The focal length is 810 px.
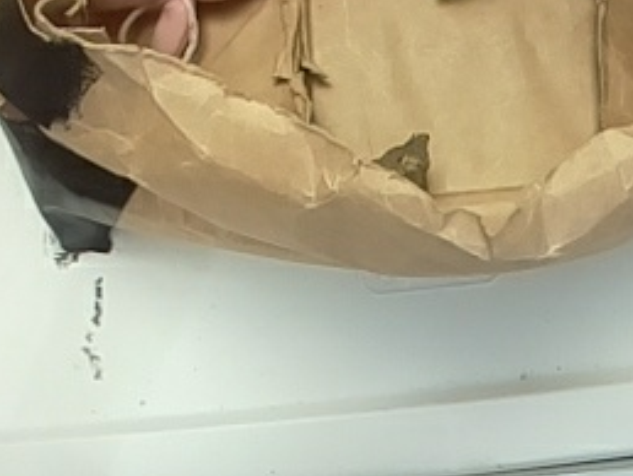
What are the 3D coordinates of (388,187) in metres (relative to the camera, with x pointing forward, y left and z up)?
(0.159, -0.014, 0.010)

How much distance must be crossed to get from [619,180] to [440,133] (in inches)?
4.99

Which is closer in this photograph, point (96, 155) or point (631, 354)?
point (96, 155)

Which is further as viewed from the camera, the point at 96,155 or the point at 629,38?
the point at 629,38

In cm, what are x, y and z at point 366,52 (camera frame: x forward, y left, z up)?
(29.2, -1.8, 6.7)

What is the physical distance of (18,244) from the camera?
0.301 metres

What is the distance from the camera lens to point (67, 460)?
289 millimetres

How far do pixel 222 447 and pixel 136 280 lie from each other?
0.222 feet

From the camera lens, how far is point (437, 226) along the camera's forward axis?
0.157m

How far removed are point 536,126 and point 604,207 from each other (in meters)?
0.126

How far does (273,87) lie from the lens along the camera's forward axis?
0.286 m

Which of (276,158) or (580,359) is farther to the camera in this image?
(580,359)

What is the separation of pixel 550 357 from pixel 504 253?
0.137m

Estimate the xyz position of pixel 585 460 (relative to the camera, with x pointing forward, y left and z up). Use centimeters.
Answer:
(28.0, -9.5, -7.8)

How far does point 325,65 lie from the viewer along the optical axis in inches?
11.51

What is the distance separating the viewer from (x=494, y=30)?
290mm

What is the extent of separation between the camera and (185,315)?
29.3 cm

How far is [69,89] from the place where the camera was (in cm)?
17.8

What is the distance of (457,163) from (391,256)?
0.120 meters

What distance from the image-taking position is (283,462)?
28.4 cm

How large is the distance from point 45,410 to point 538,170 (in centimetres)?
19.7
